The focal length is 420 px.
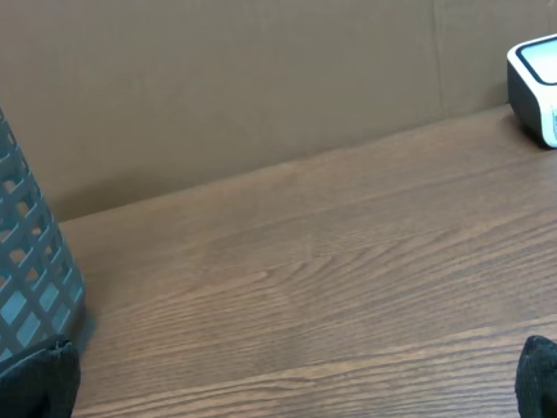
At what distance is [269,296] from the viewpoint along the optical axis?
0.374m

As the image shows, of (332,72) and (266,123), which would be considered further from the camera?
(266,123)

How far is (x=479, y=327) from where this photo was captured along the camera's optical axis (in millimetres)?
280

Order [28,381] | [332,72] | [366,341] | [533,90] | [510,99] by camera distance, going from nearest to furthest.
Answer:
[28,381], [366,341], [533,90], [510,99], [332,72]

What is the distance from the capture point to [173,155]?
2.139 feet

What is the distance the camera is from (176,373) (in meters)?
0.330

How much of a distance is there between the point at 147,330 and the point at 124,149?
1.169ft

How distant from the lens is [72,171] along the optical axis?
678 millimetres

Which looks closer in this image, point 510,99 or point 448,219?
point 448,219

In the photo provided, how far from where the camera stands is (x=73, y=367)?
0.089 metres

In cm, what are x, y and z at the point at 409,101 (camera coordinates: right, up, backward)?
(18.5, 15.1, -58.2)

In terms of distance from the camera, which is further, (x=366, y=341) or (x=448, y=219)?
(x=448, y=219)

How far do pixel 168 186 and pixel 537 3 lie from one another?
1.895ft

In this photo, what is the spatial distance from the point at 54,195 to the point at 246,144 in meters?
0.341

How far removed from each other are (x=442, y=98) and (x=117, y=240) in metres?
0.490

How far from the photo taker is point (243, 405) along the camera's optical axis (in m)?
0.285

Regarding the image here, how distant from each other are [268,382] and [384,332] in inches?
3.61

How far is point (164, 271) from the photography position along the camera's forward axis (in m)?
0.464

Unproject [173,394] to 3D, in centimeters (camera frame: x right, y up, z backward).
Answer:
(-7.9, -13.9, -31.3)

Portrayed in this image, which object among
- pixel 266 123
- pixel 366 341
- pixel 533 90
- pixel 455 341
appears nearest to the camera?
pixel 455 341

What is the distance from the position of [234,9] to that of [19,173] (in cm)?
34.4

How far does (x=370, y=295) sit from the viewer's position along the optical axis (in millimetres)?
337

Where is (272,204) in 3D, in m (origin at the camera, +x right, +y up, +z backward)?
(-0.007, 0.006, -0.523)
